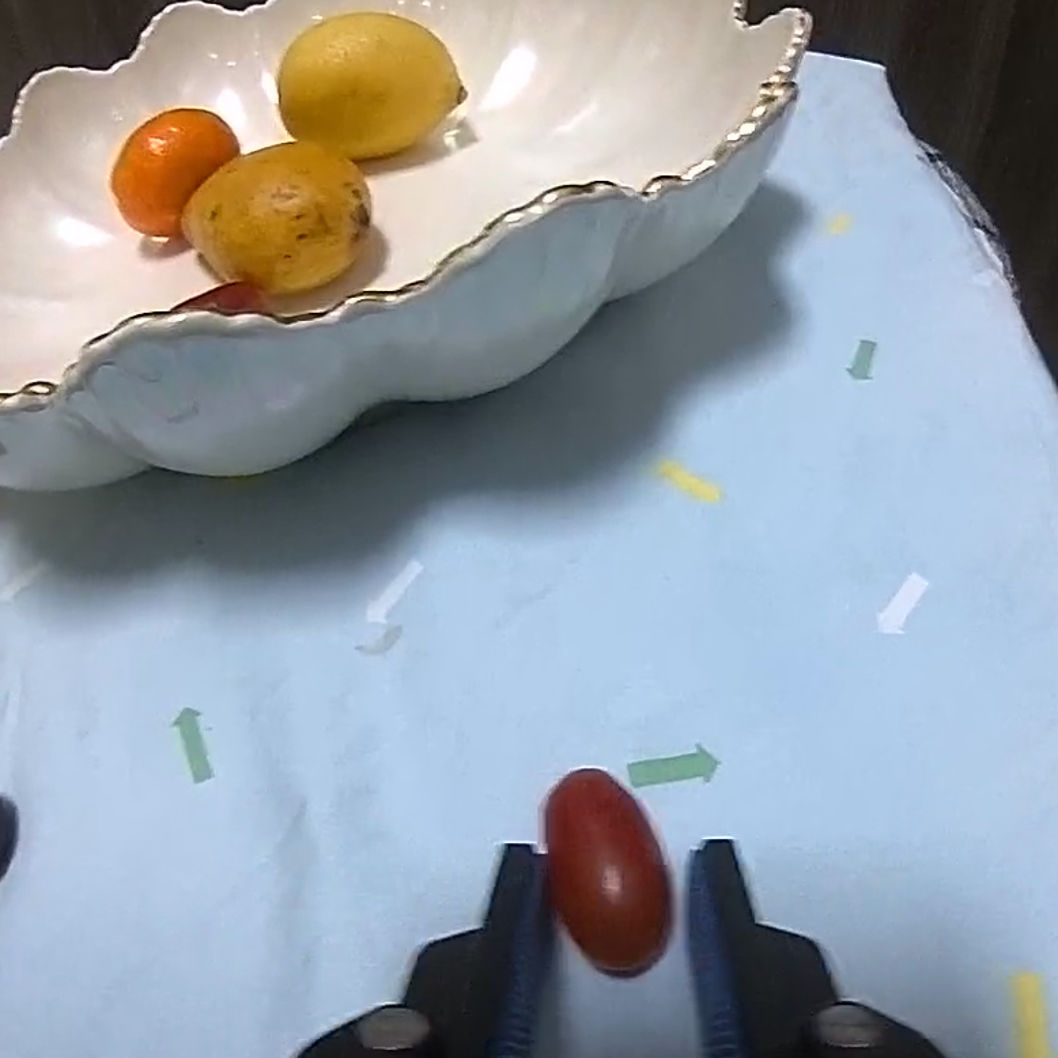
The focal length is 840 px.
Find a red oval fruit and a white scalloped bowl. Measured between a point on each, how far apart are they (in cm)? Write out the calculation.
Red oval fruit: pixel (605, 868), depth: about 11.7 cm
White scalloped bowl: pixel (25, 340), depth: about 20.2 cm
Difference in the image plane: about 22.3 cm
Depth difference = 20.2 - 11.7 = 8.5 cm
Straight-line distance = sqrt(difference in the image plane^2 + depth difference^2) = sqrt(22.3^2 + 8.5^2) = 23.9 cm
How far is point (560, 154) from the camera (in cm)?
24.1
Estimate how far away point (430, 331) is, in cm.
12.7
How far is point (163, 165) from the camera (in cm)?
20.2
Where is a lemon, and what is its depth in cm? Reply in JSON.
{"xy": [365, 83], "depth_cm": 21.2}
